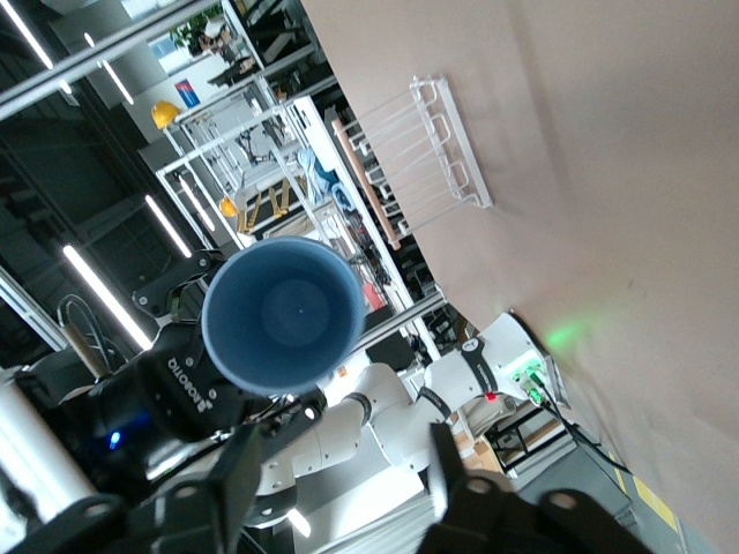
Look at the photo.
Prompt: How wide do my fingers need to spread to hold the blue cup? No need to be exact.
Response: Approximately 74 millimetres

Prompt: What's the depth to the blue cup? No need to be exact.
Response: Approximately 229 millimetres

